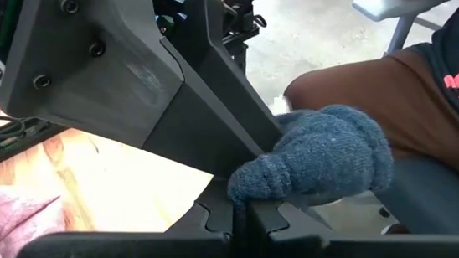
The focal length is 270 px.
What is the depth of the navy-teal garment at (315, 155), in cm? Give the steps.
Physical size ≈ 4.9 cm
Endpoints: (238, 167), (388, 145)
Apparent size = √((388 - 238)² + (167 - 145)²) = 152 px
Depth = focal length · physical size / apparent size = 270 · 4.9 / 152 = 8.7 cm
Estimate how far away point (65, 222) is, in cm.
41.8
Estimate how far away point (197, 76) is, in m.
0.10
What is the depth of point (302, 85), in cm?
65.3
